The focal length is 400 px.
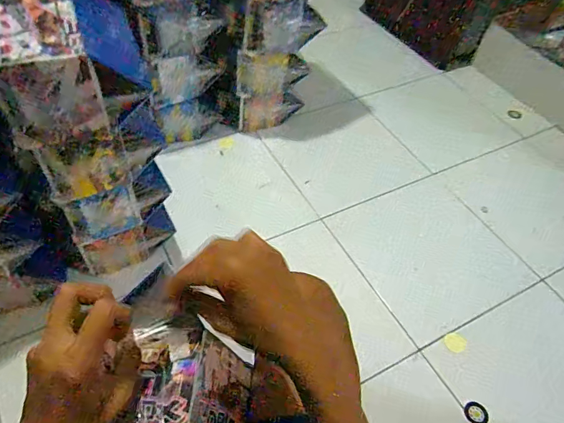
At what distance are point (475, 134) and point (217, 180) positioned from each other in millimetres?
917

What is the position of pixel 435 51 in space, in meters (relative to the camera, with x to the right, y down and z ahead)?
(0.522, -0.545, 1.461)

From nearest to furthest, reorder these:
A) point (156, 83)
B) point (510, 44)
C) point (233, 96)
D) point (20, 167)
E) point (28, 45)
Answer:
1. point (28, 45)
2. point (20, 167)
3. point (156, 83)
4. point (233, 96)
5. point (510, 44)

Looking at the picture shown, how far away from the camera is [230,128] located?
3.852 ft

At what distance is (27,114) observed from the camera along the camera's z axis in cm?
53.4

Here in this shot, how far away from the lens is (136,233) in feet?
2.699

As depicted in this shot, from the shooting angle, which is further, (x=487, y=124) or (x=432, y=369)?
(x=487, y=124)

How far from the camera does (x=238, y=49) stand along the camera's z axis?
103.6 cm

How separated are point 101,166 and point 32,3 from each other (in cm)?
23.8

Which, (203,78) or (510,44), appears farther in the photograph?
(510,44)

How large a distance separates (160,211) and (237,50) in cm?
46.9

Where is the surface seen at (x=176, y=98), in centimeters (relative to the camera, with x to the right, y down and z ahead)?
(-27.6, -28.6, 104.5)

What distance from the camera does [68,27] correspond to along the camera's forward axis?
54.7 cm

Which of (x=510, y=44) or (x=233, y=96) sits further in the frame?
(x=510, y=44)

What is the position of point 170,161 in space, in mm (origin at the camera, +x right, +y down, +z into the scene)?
(-298, -128, 1056)

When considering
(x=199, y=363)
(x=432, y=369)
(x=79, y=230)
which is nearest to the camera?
(x=199, y=363)

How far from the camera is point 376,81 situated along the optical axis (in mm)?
1442

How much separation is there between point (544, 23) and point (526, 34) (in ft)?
0.202

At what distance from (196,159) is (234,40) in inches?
12.22

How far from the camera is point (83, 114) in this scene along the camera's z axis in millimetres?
571

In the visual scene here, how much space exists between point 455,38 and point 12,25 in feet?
4.430

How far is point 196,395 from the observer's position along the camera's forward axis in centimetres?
33.7

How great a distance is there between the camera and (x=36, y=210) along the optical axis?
2.239 ft
